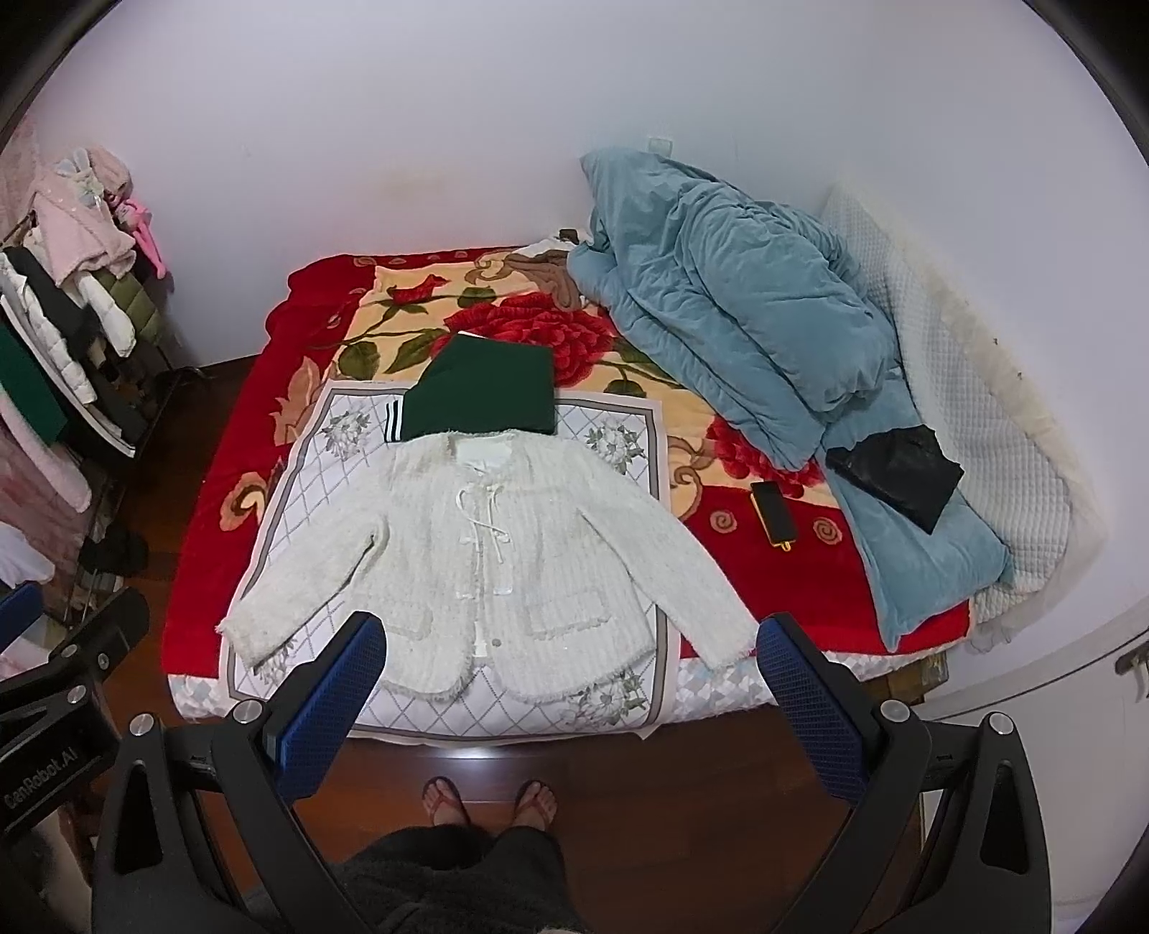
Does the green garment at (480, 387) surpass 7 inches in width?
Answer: Yes
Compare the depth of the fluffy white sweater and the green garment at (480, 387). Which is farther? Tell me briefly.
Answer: I'd go with the green garment.
